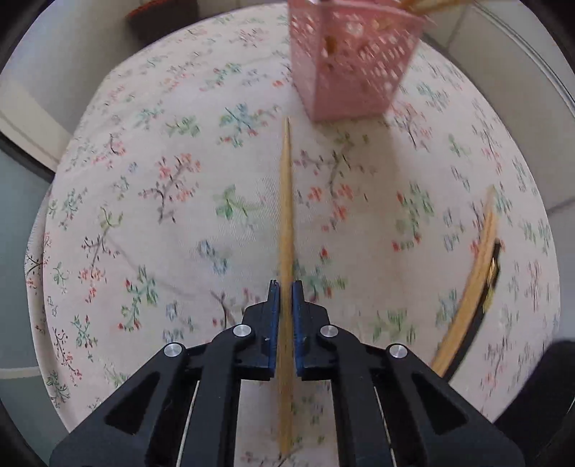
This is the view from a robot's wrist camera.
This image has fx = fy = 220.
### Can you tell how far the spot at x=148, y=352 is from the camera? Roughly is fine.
103 millimetres

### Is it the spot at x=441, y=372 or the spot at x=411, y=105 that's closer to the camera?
the spot at x=441, y=372

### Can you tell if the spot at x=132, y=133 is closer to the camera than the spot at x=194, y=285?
no

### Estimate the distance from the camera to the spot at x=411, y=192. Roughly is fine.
123 millimetres

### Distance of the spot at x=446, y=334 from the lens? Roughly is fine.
100 millimetres

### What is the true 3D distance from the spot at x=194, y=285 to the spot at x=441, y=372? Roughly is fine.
161 millimetres

